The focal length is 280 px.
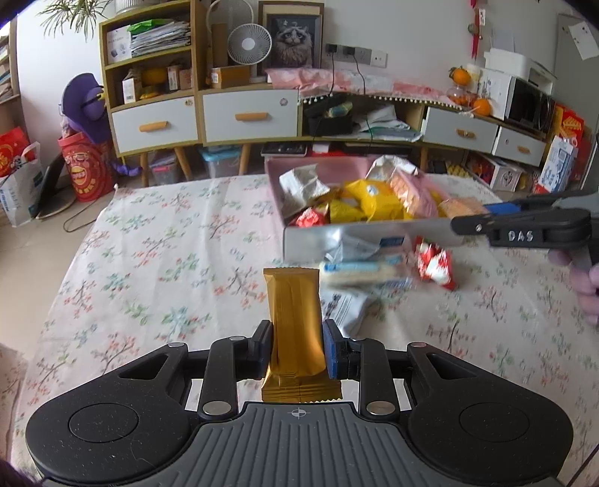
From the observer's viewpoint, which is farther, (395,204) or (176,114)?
(176,114)

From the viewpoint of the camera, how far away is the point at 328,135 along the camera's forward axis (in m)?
1.034

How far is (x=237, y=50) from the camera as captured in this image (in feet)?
2.786

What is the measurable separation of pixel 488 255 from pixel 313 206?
0.838 feet

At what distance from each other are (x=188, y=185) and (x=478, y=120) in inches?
50.77

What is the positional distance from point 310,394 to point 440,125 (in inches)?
49.94

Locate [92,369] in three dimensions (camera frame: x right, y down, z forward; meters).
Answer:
(-0.191, 0.100, 0.190)

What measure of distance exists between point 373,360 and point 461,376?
1.20 inches

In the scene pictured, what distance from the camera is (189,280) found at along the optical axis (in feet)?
0.932

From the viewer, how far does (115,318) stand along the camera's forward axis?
236 mm

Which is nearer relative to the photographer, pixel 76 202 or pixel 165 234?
pixel 165 234

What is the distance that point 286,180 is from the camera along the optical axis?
1.168 feet

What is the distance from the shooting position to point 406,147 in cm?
112.7

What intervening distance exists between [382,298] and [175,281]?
217mm

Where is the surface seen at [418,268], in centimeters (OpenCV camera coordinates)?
(13.5, 1.0, 30.0)

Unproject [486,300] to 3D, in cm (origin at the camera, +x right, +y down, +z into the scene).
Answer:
(21.1, 4.6, 26.5)

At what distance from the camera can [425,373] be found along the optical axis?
0.074 m

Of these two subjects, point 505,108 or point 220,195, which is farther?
point 505,108

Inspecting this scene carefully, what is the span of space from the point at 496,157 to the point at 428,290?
4.853 feet

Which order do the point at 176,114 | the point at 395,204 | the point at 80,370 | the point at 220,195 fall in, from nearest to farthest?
the point at 80,370, the point at 395,204, the point at 220,195, the point at 176,114

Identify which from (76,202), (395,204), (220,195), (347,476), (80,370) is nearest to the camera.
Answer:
(347,476)

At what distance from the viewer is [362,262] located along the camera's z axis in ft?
0.873

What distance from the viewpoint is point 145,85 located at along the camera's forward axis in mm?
868
